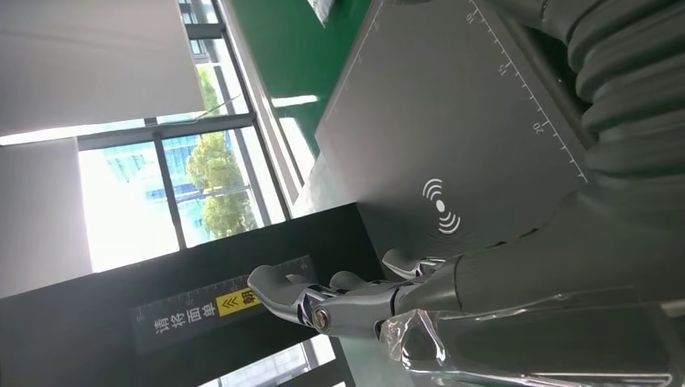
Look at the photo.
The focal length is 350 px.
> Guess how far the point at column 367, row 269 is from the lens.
435 millimeters
